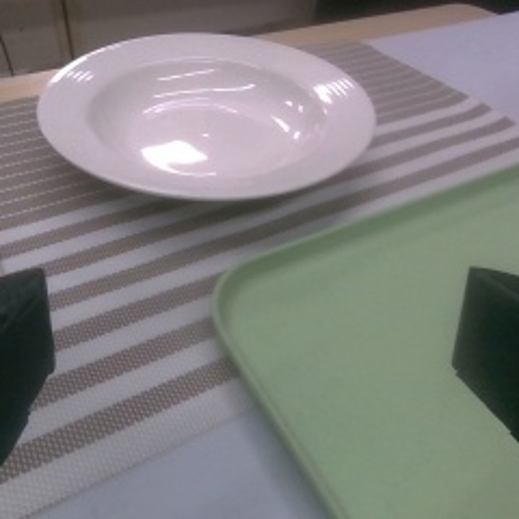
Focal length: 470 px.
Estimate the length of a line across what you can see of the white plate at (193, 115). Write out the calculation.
Actual size ≈ 20.4 cm
Edges: (40, 116), (375, 116)
Size in the image = 375 - 40 = 335 px
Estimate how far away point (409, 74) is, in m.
0.41
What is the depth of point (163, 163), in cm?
29.6
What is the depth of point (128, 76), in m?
0.34
